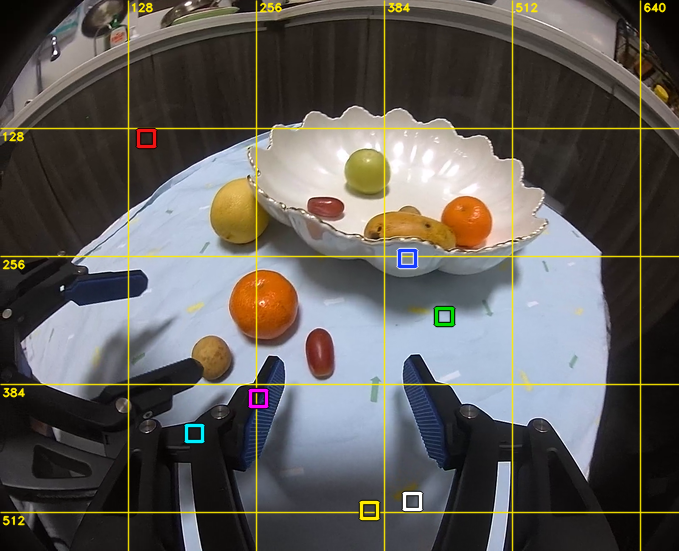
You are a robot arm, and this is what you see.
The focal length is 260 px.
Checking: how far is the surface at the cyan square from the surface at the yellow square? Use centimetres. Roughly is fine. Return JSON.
{"result_cm": 10}
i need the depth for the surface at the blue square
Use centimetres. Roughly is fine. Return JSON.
{"result_cm": 14}
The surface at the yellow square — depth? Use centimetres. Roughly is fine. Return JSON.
{"result_cm": 10}
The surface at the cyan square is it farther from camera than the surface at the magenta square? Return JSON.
{"result": false}
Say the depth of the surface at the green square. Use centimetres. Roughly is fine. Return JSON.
{"result_cm": 18}
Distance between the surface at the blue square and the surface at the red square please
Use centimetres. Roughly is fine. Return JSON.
{"result_cm": 82}
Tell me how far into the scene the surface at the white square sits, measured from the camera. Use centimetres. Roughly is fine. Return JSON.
{"result_cm": 11}
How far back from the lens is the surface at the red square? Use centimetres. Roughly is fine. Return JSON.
{"result_cm": 50}
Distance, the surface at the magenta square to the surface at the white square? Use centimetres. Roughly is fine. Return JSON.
{"result_cm": 11}
